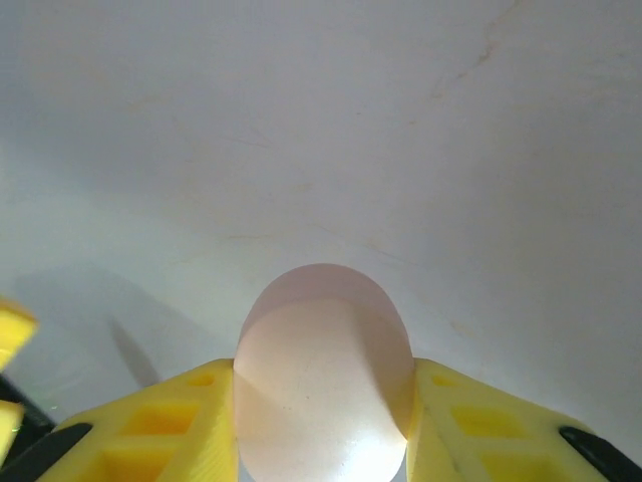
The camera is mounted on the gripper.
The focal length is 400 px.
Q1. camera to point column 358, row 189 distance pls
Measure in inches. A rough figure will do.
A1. 6

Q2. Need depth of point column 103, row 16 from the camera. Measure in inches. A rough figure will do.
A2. 8

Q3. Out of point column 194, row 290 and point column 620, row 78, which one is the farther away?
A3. point column 194, row 290

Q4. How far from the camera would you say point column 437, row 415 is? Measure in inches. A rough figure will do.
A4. 3

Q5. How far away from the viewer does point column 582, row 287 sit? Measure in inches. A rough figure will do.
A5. 5

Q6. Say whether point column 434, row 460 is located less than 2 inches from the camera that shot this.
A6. No.

